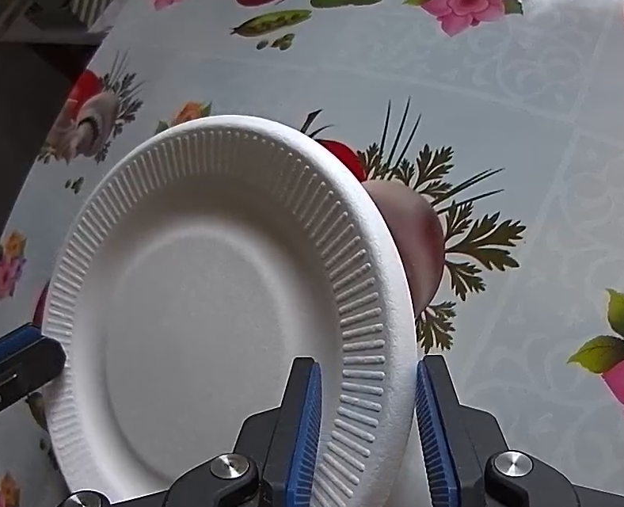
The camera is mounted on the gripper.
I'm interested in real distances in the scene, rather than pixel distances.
| the spot at (x=226, y=282) to the spot at (x=531, y=56) straight line | 14 centimetres |
| front-most of the spot at (x=295, y=390), the spot at (x=531, y=56) | the spot at (x=295, y=390) |
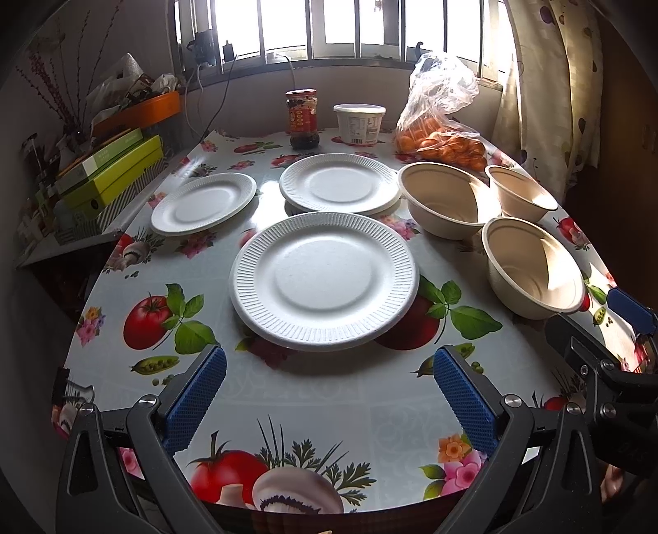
| the spot at (x=411, y=249) to the spot at (x=325, y=418) straight line | 19 centimetres |
| front-most of the spot at (x=411, y=249), the spot at (x=355, y=110) | the spot at (x=411, y=249) |
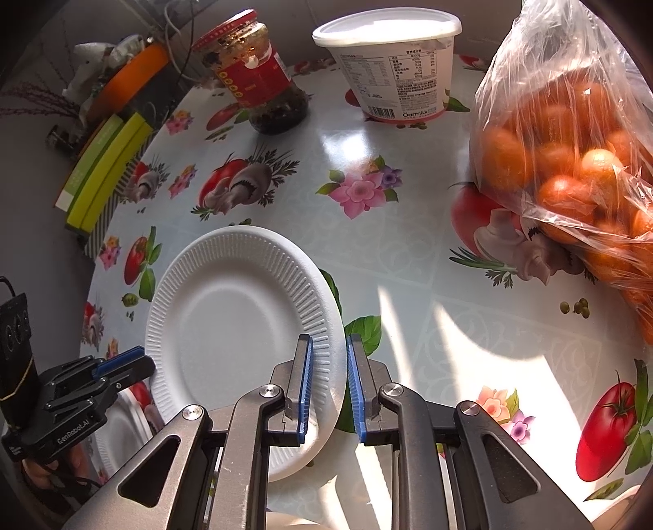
| the spot at (x=343, y=163) to the spot at (x=200, y=162) straight line | 21 centimetres |
| front-most of the spot at (x=312, y=206), the spot at (x=312, y=102) | the spot at (x=312, y=206) |
